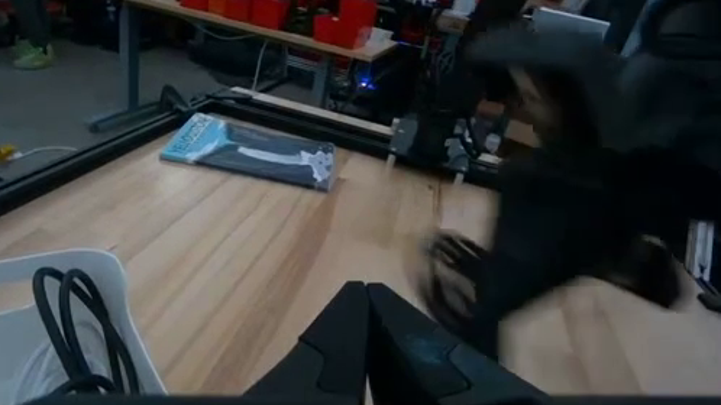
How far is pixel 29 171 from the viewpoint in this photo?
17.68 inches

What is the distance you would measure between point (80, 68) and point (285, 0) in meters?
2.429

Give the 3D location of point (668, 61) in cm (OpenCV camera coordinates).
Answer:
(13.3, -6.1, 21.6)

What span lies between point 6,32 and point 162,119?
4.257 metres

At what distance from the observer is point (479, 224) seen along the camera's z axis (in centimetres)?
61.6

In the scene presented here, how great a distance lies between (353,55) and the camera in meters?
2.259

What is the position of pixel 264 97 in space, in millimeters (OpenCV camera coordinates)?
(-182, -196, 878)

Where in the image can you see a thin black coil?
(86,326)

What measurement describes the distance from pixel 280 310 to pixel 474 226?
12.47 inches

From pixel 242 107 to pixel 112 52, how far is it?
14.250 ft

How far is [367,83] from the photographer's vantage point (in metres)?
3.114

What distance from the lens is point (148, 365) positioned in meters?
0.233

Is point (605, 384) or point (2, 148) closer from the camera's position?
point (605, 384)

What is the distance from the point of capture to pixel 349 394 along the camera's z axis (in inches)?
2.28

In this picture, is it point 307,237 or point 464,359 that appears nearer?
point 464,359

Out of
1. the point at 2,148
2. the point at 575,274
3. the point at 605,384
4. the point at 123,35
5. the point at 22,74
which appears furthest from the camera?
the point at 22,74

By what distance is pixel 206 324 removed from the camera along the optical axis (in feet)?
1.124

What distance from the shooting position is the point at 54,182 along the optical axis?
46.2cm
